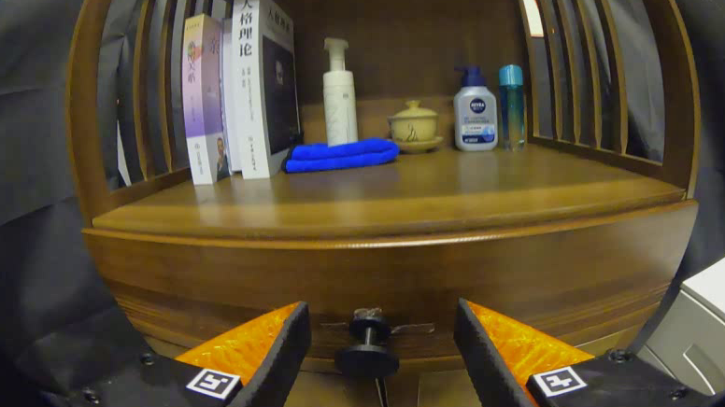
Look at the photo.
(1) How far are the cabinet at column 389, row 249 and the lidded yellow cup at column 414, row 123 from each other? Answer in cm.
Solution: 27.9 centimetres.
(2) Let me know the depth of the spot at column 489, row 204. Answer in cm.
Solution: 19.2 centimetres.
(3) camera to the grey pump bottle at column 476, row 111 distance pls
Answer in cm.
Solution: 38.2 centimetres.
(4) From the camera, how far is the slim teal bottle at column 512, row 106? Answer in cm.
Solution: 37.8 centimetres.
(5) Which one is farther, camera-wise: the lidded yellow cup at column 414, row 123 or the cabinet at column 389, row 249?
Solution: The lidded yellow cup.
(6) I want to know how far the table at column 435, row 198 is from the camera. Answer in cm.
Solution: 21.7 centimetres.
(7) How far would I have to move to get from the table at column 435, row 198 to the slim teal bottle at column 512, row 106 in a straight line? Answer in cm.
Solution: 27.4 centimetres.
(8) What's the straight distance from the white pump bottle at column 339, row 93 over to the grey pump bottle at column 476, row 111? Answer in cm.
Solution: 18.8 centimetres.
